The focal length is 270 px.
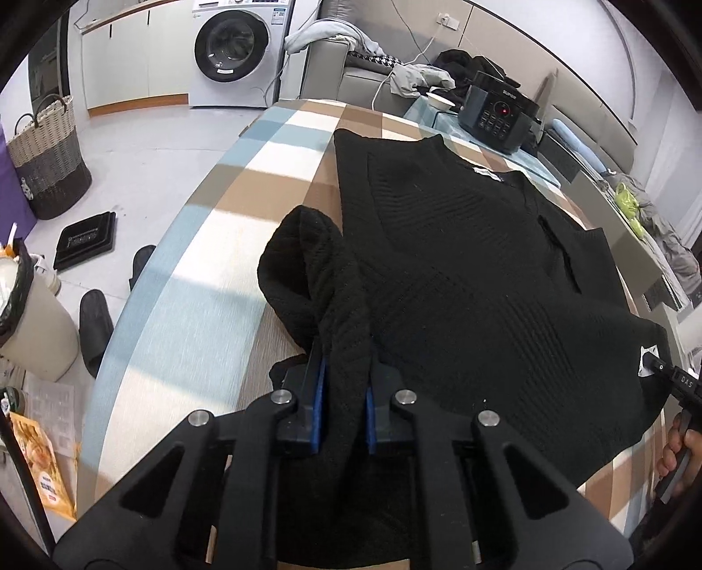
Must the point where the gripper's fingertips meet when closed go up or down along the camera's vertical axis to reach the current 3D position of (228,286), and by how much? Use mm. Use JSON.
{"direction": "up", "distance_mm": 30}

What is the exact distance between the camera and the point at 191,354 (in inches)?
4.69

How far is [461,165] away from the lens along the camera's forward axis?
311 millimetres

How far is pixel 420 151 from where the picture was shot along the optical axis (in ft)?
0.975

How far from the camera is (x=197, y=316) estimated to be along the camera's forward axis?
0.434 feet

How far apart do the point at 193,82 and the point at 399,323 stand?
5.804ft

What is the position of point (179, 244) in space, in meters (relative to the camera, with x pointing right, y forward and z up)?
(-0.107, 0.158, 0.022)

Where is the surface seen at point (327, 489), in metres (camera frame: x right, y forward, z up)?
(-0.004, 0.069, -0.069)

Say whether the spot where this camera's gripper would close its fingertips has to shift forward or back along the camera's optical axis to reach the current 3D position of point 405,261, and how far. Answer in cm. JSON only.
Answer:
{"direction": "forward", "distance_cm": 4.5}

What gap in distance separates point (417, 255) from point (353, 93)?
4.254 feet

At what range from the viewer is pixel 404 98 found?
3.545 feet

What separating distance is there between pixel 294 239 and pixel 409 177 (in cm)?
16.7

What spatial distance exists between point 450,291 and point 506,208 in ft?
0.549

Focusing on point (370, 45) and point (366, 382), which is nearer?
point (366, 382)

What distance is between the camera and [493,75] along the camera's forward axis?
1.155m

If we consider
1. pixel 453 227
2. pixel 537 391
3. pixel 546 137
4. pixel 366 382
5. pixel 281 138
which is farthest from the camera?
pixel 546 137

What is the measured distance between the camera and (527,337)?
0.527ft

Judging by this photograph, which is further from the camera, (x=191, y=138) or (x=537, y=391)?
(x=191, y=138)

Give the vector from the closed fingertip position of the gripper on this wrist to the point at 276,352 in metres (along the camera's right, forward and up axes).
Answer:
(-0.032, 0.001, -0.003)

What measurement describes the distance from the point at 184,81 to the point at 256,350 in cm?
178.3

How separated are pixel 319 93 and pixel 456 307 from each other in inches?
53.88

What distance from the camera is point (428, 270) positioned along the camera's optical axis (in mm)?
175

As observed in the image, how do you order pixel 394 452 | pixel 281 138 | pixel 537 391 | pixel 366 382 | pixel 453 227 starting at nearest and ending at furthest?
pixel 394 452
pixel 366 382
pixel 537 391
pixel 453 227
pixel 281 138

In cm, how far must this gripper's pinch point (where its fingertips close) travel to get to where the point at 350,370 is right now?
3.8

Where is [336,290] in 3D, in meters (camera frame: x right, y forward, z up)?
(-0.002, 0.113, -0.005)

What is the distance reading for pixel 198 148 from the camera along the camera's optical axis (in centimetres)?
102.3

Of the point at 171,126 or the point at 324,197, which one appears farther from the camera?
the point at 171,126
